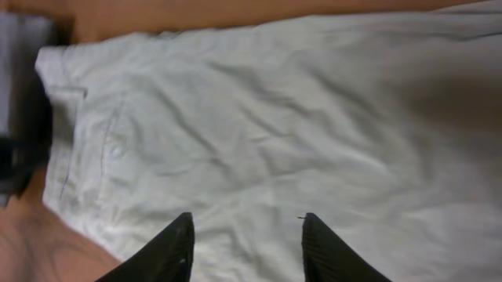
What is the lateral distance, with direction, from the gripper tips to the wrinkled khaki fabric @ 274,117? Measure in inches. 0.8 in right
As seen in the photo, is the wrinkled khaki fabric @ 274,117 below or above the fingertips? above
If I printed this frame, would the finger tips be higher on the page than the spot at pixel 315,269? yes
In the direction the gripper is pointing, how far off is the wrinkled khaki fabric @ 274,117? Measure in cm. 13.9 cm
